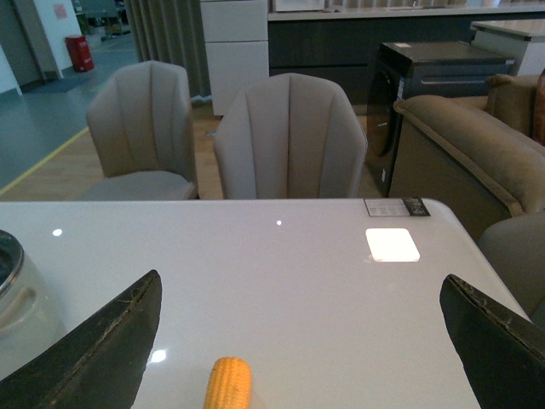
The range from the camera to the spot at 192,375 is 0.439 metres.
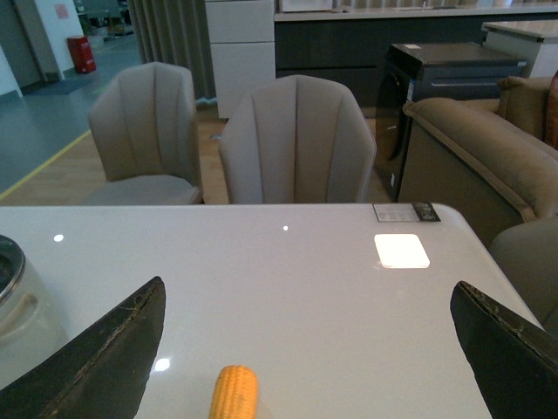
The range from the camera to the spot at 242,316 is 0.548 metres.
